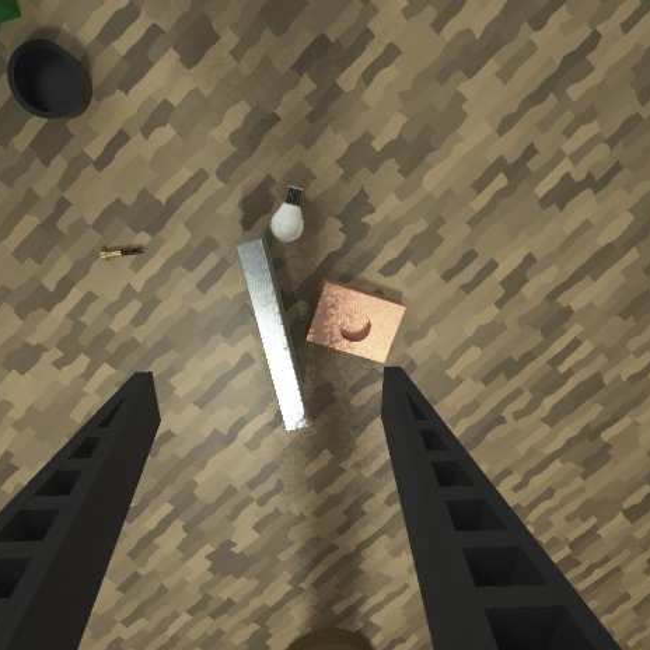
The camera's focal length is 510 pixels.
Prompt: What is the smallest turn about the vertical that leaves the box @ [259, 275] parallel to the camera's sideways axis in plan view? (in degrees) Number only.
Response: 78

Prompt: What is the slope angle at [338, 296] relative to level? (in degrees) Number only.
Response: 0

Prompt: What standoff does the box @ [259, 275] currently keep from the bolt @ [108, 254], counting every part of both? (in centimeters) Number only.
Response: 7.0

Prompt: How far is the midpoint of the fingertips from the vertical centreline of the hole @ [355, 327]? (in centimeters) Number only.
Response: 7.5

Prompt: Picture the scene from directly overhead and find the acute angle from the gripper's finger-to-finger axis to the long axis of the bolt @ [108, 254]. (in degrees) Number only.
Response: 6

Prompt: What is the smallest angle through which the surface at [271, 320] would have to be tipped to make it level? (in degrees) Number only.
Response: 0

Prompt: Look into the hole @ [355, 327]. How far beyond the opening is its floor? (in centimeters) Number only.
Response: 1.1

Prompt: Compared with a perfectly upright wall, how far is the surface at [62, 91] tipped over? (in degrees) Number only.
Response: 90

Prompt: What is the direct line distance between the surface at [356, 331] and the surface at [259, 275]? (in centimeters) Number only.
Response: 10.7

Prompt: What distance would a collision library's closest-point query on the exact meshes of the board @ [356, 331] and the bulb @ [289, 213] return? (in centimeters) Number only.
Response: 3.5

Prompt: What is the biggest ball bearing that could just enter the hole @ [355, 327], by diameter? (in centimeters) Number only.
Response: 2.3

